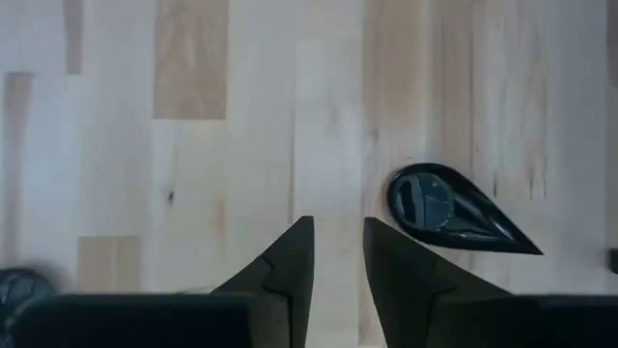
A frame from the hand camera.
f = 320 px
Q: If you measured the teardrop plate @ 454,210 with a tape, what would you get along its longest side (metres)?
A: That's around 0.090 m.
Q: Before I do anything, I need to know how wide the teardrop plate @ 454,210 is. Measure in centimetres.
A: Around 4.0 cm, I'd say.
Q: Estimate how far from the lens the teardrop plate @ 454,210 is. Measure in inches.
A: That's 7.7 in.
